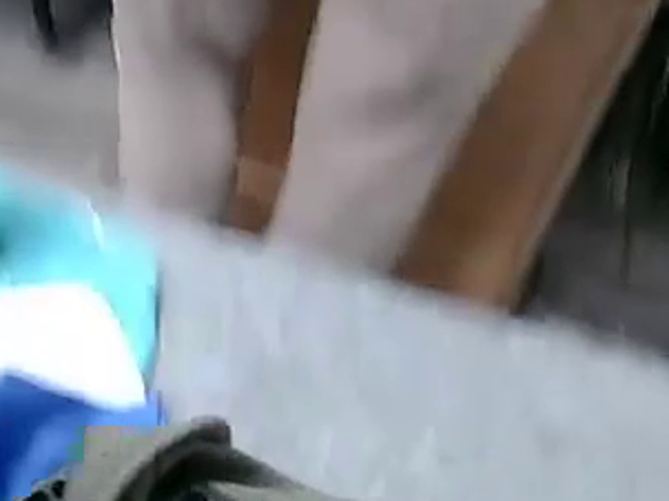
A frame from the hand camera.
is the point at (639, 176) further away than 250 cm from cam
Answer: nope
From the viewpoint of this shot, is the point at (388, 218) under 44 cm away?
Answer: nope
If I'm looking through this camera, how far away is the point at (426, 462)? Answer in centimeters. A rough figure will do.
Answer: 47 cm
